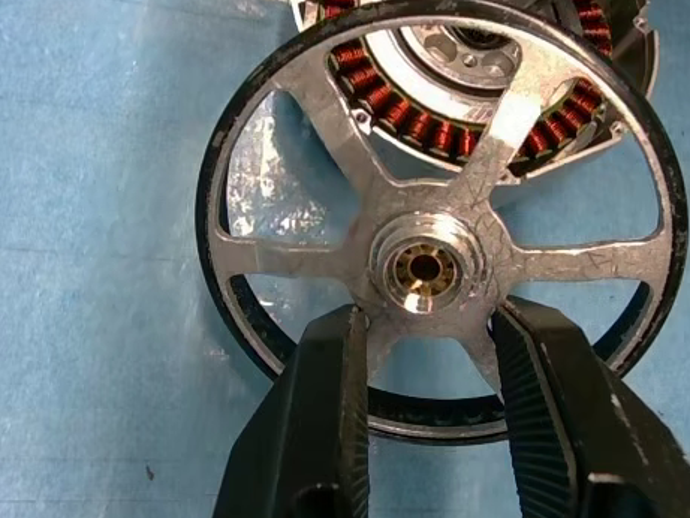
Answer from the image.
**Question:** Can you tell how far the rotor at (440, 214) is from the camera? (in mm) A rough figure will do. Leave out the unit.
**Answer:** 92

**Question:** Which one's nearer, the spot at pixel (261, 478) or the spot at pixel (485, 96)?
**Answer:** spot at pixel (261, 478)

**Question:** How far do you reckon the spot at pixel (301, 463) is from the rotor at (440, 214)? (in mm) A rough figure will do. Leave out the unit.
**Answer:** 45

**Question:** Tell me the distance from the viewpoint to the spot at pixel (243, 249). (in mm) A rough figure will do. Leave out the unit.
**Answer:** 101

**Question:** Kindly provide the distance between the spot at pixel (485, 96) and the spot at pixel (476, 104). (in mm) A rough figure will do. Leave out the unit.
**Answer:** 3

